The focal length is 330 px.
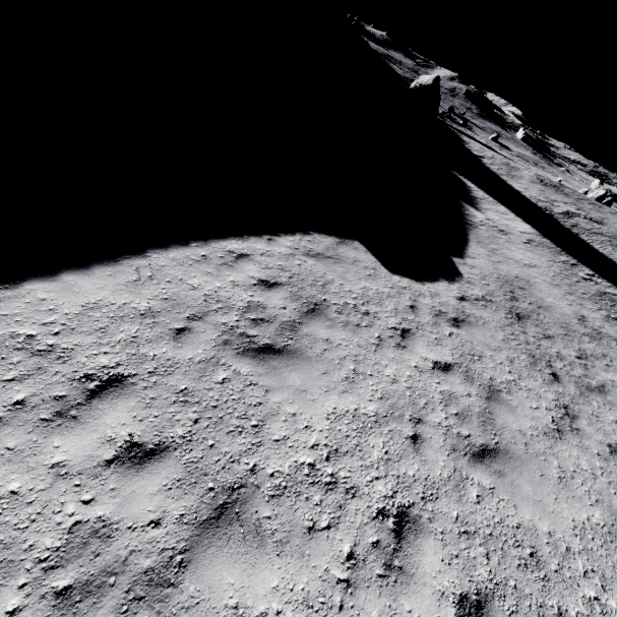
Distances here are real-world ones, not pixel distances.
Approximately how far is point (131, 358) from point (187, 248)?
3.14 metres

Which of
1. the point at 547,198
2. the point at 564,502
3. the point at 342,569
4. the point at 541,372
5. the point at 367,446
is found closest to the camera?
the point at 342,569

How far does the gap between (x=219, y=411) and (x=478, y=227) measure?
17.6 m

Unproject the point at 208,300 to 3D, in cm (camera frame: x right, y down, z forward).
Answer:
(-184, -14, 599)

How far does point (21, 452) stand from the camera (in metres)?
3.31

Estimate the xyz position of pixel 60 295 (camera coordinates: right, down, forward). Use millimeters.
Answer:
(-3847, -197, 5011)

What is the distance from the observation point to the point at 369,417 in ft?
17.1

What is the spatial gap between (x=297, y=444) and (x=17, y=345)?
153 inches

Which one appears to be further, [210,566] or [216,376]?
[216,376]

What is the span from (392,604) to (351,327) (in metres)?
4.42

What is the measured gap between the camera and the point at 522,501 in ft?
16.4

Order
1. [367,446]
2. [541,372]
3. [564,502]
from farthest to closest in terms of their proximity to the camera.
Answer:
1. [541,372]
2. [564,502]
3. [367,446]

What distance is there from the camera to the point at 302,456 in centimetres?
430

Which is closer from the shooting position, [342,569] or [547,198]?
[342,569]

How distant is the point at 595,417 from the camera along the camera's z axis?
7.67 metres

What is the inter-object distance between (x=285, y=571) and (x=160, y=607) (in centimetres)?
117

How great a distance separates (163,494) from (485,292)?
11235mm

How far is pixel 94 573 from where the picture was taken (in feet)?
9.22

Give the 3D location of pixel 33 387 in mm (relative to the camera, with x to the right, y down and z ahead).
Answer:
(-3292, 952, 3834)

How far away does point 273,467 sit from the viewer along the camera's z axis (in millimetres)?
4070

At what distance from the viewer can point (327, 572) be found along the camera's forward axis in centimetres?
339

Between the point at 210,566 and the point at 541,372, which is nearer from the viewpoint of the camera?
the point at 210,566

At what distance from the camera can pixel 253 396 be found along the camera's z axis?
476 centimetres
